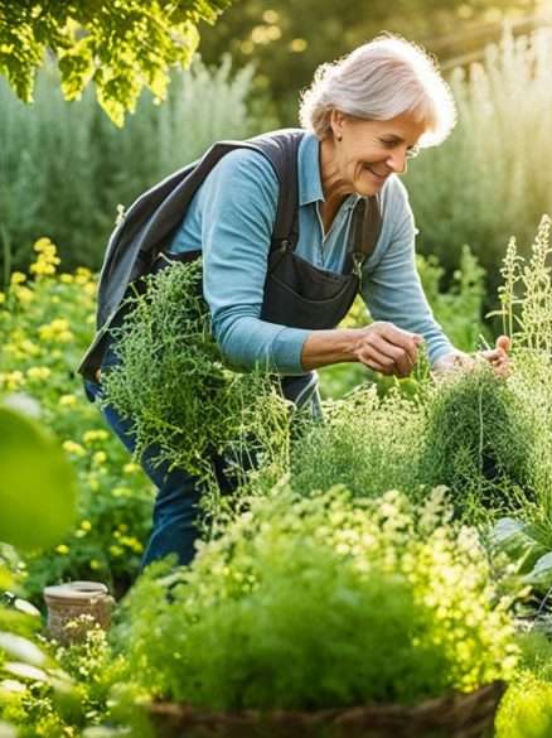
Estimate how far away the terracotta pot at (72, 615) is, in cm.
440.6
